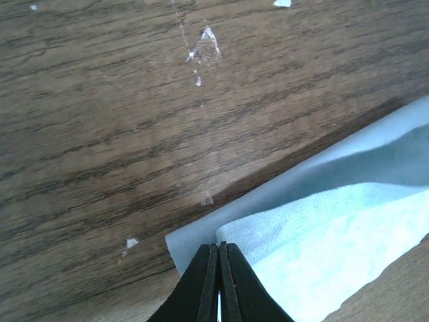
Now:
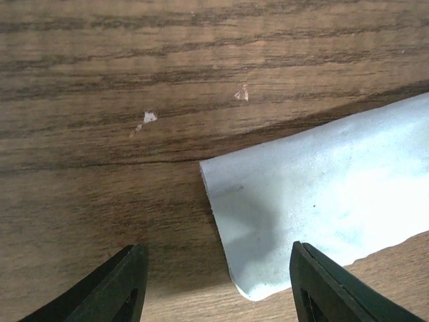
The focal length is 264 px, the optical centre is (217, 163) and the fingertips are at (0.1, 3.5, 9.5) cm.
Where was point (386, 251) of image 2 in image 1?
[366, 288]
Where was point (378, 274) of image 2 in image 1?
[364, 310]
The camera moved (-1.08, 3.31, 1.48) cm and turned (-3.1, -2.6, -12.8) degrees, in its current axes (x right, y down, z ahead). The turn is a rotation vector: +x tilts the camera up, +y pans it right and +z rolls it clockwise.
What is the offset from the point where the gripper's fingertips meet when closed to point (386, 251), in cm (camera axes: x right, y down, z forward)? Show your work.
Match in image 1: (366, 288)
Lens distortion: small
Without the rotation = (366, 288) rotated by (3.1, 2.6, 12.8) degrees = (348, 305)
Shift in y = 305 - 251 = 54 px
Pixels from centre = 305 - 163 = 142 px
Depth = (focal length * move down - pixels from centre * move ahead) / shift = (264 * 3.31 - 142 * 1.48) / 54 = (873.84 - 210.16) / 54 = 663.68 / 54 = 12.3 cm
Right of the camera: about 8.0 cm
Down from the camera: about 4.2 cm
Offset = (right, down, depth) - fingertips = (8.0, 4.2, 12.3) - (0.1, 3.5, 9.5) = (7.9, 0.7, 2.8) cm
Between the fingers? no
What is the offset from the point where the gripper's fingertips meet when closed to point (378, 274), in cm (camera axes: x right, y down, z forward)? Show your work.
Match in image 1: (364, 310)
Lens distortion: small
Without the rotation = (364, 310) rotated by (3.1, 2.6, 12.8) degrees = (340, 325)
Shift in y = 325 - 274 = 51 px
Pixels from centre = 325 - 163 = 162 px
Depth = (focal length * move down - pixels from centre * move ahead) / shift = (264 * 3.31 - 162 * 1.48) / 51 = (873.84 - 239.76) / 51 = 634.08 / 51 = 12.4 cm
Right of the camera: about 7.7 cm
Down from the camera: about 5.3 cm
Offset = (right, down, depth) - fingertips = (7.7, 5.3, 12.4) - (0.1, 3.5, 9.5) = (7.6, 1.8, 2.9) cm
Between the fingers? no
